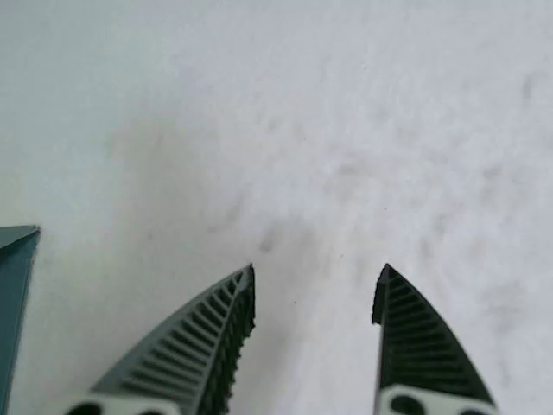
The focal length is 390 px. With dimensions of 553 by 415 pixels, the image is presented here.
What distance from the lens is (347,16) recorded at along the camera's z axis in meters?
0.18

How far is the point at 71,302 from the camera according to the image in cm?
16.8

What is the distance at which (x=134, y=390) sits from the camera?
0.08 m

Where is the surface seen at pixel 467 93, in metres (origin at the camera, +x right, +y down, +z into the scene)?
(0.082, -0.045, 0.162)

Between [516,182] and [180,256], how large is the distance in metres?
0.14

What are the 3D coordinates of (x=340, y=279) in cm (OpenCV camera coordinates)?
(2.8, 3.0, 15.1)

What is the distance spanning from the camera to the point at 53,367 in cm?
16.2

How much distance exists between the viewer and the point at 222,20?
0.19 m

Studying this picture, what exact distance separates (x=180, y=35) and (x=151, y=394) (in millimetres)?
166

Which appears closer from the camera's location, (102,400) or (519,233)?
(102,400)

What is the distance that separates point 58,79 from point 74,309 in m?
0.11

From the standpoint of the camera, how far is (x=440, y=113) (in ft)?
0.53

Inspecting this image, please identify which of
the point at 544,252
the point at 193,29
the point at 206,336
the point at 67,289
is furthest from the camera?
the point at 193,29

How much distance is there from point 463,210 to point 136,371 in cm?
12.8

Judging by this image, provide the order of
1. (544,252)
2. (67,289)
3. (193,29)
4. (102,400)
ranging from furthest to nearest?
(193,29) → (67,289) → (544,252) → (102,400)

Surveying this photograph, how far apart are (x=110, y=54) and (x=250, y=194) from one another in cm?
10.4

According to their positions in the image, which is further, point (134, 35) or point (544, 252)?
point (134, 35)

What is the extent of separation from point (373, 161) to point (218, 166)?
0.07 metres

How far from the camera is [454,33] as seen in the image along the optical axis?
0.17 meters

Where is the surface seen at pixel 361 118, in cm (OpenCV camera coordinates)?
(4.0, -3.6, 16.7)

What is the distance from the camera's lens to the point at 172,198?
172 millimetres

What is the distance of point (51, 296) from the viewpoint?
0.17 meters

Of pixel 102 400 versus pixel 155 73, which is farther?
pixel 155 73
